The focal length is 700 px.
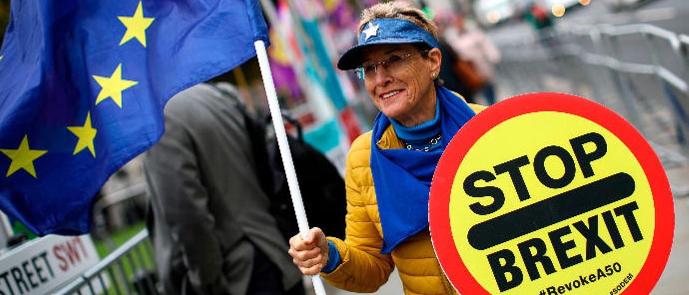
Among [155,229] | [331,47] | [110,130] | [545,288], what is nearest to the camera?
[545,288]

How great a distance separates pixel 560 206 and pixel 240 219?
215cm

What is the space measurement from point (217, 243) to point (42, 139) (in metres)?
1.16

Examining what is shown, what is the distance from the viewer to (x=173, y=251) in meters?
3.87

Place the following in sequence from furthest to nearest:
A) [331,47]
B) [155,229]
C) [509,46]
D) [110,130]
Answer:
[509,46]
[331,47]
[155,229]
[110,130]

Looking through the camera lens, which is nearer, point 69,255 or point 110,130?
point 110,130

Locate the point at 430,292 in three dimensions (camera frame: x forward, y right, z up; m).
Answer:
(2.43, 0.30, -0.50)

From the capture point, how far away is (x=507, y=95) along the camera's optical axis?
1475 centimetres

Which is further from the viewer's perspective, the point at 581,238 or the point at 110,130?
the point at 110,130

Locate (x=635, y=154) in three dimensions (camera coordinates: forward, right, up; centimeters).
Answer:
(212, 88, -2)

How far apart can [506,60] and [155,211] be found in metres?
12.3

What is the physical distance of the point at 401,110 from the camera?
239cm

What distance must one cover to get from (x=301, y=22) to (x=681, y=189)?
4.41 m

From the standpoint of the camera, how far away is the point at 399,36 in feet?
7.63

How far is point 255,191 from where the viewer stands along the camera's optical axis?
3.94m

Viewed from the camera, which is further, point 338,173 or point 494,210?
point 338,173

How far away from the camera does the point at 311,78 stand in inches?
377

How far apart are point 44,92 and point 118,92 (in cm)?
28

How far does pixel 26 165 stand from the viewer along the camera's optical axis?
2.88 m

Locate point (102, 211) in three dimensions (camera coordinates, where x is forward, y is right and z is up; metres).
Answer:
(11.91, -4.09, -1.08)

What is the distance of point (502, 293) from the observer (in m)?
2.11

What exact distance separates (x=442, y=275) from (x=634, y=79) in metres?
5.39

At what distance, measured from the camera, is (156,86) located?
2865mm
